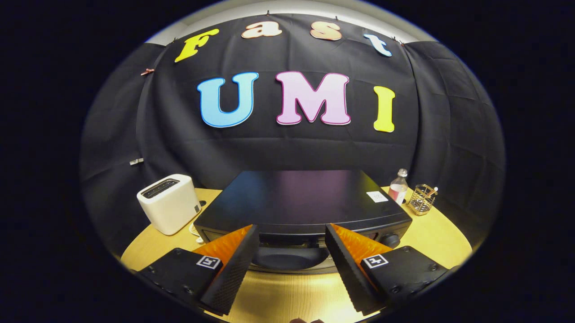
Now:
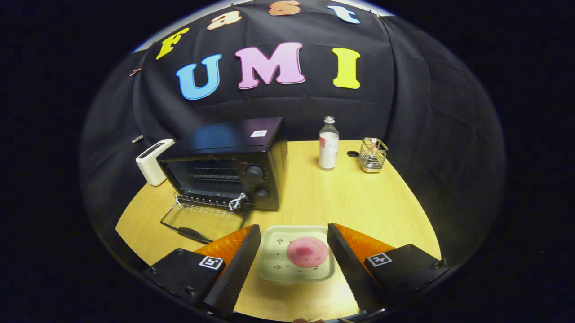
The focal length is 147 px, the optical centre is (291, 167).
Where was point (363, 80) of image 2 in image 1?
[396, 122]
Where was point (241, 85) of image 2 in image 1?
[280, 119]
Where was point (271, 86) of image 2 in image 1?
[314, 125]
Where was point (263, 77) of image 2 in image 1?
[307, 113]
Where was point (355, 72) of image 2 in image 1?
[391, 114]
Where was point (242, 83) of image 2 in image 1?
[282, 117]
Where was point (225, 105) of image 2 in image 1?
[258, 141]
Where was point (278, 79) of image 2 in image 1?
[323, 117]
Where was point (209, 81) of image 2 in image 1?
[239, 106]
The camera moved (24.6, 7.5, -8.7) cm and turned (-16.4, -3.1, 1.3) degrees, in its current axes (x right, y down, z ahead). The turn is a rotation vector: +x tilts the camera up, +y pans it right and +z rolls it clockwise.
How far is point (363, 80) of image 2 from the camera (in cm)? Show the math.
Same point in image 1: (396, 122)
Lens distortion: too large to triangulate
Depth ≈ 62.7 cm
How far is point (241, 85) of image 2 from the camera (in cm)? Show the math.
Same point in image 1: (280, 119)
Lens distortion: too large to triangulate
Depth ≈ 64.1 cm
